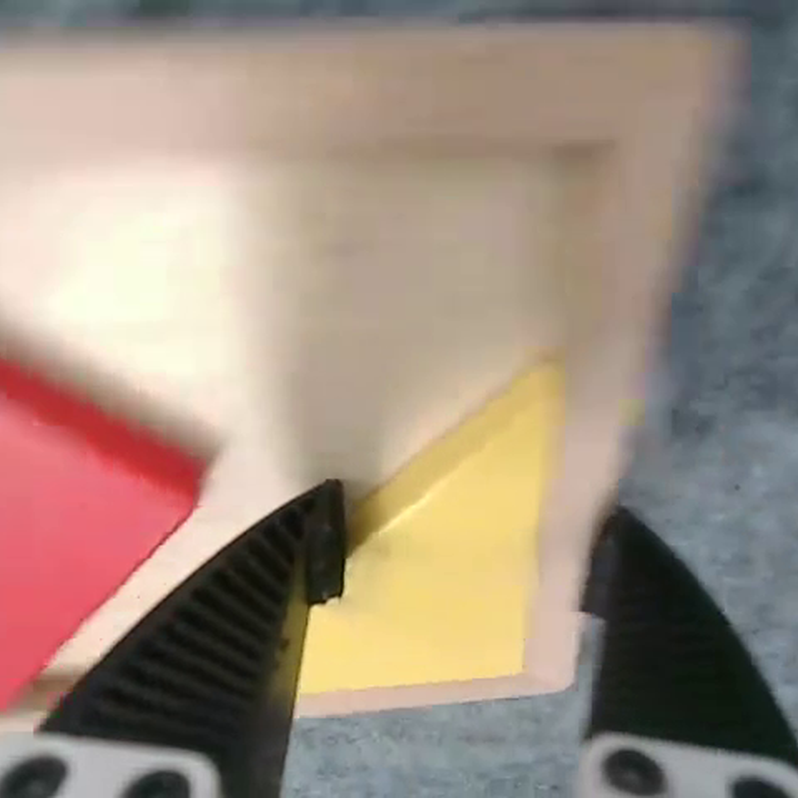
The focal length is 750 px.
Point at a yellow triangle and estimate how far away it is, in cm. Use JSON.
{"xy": [456, 567], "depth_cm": 13.2}
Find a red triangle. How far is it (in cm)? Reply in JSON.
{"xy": [9, 517], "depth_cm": 11.3}
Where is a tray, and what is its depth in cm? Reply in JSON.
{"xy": [374, 85], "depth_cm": 7.8}
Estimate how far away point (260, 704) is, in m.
0.08
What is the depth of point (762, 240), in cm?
9.3
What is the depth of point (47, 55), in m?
0.07
